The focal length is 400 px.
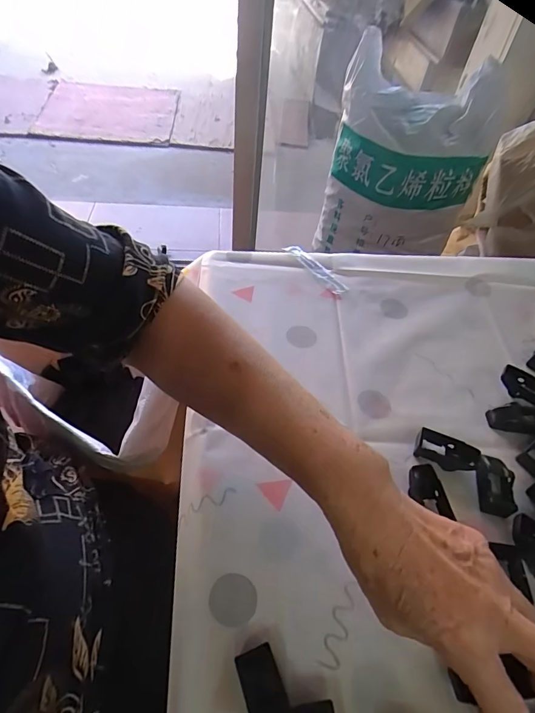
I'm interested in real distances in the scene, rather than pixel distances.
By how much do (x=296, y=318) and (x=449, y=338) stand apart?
171 mm

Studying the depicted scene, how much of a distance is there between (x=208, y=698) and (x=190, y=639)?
33 millimetres

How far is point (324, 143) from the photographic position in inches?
78.93

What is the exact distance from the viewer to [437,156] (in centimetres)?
84.9

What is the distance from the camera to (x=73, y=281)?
9.05 inches

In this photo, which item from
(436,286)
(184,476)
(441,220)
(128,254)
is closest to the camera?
(128,254)

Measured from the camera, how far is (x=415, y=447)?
1.156 feet

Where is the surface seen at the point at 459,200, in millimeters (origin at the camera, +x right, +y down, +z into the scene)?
(439, -357, 917)

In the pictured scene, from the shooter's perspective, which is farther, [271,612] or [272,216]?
[272,216]

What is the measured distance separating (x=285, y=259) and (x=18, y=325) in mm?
326

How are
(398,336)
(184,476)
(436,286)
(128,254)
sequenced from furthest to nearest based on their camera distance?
(436,286)
(398,336)
(184,476)
(128,254)

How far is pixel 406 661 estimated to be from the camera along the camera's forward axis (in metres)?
0.260

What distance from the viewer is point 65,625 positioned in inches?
10.81

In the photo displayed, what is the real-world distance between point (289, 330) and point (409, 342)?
129mm

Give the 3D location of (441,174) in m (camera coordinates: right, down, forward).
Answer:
(0.363, -0.380, 0.838)

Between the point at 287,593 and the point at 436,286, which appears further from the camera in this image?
the point at 436,286

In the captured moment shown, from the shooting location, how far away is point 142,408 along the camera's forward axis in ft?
1.391

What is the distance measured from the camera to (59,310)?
23.6cm

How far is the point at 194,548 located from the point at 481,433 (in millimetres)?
272

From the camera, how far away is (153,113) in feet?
6.369

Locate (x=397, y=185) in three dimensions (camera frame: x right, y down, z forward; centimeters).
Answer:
(28.0, -36.9, 86.6)

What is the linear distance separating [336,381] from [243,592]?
0.203 m

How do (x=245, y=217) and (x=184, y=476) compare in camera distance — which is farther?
(x=245, y=217)
